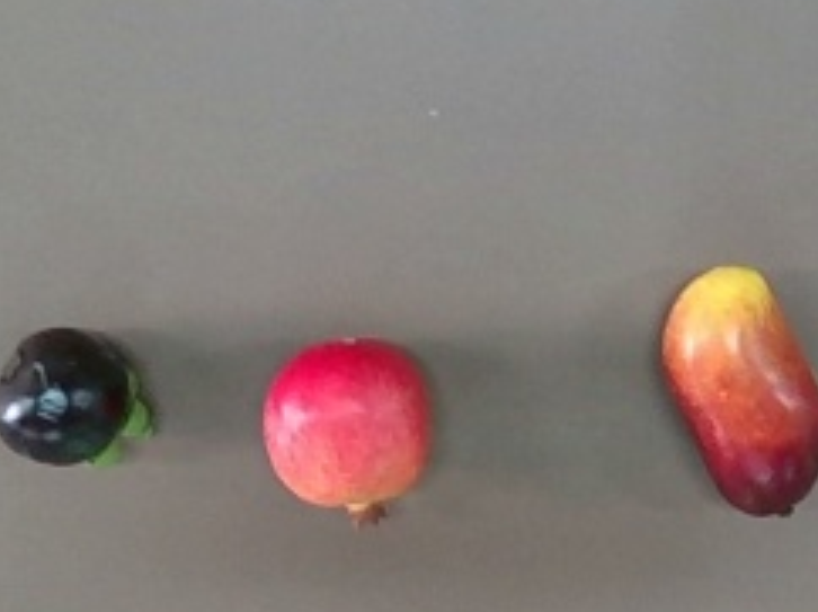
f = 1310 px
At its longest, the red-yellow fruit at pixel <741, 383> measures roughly 0.11 m.
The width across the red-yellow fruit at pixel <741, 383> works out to 0.06 m.
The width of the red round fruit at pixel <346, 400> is 0.07 m.
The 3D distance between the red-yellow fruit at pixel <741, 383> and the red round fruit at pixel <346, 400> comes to 0.18 m.
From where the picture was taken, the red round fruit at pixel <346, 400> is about 0.58 m away.
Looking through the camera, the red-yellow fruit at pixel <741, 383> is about 0.60 m away.
